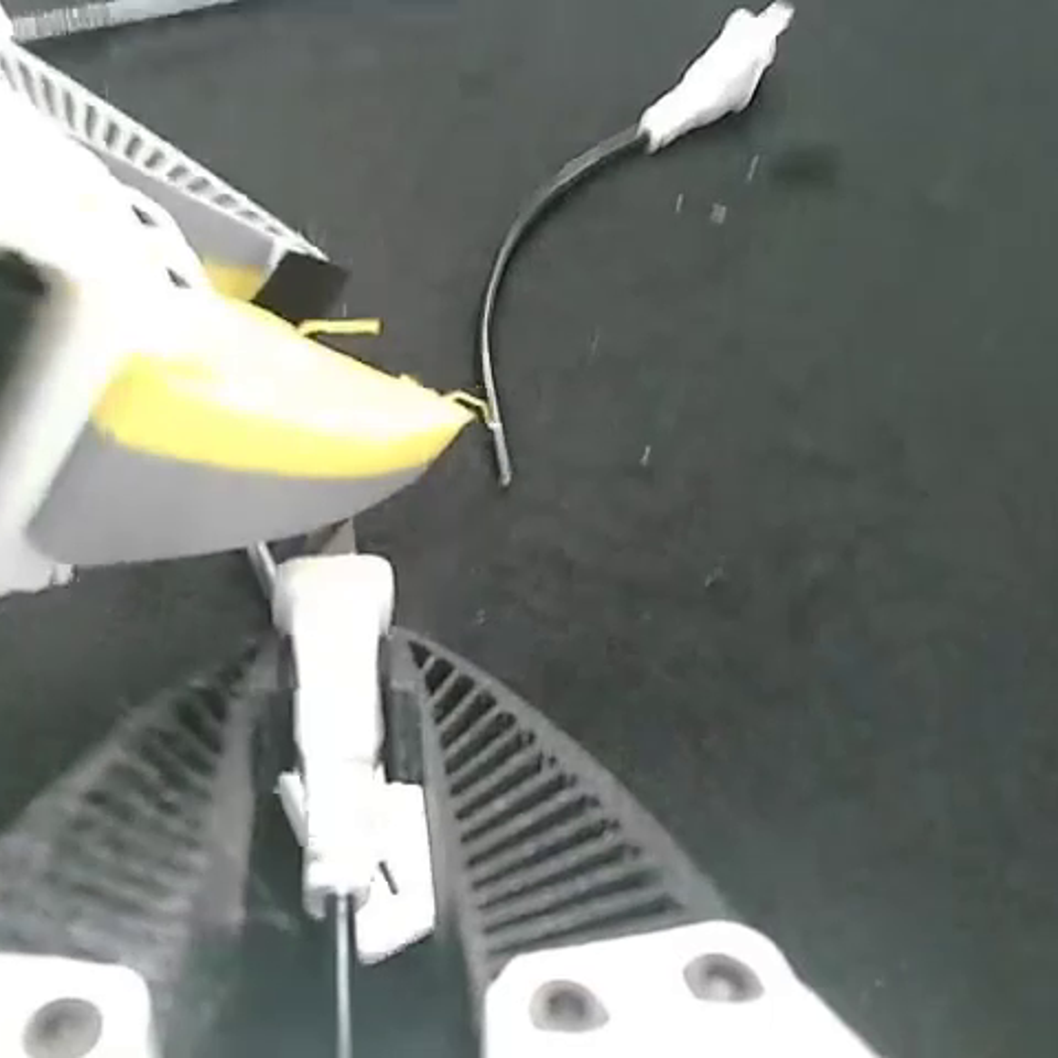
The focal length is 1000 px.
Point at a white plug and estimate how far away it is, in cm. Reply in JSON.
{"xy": [719, 82], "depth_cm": 27.5}
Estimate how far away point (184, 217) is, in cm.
14.2
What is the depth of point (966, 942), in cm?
19.0
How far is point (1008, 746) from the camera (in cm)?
20.9
